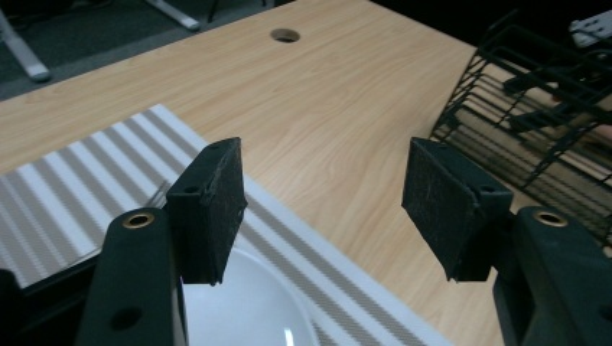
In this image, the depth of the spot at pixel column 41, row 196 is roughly 27.8 cm.
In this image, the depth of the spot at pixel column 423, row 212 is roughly 10.0 cm.
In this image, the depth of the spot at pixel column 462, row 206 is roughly 8.0 cm.
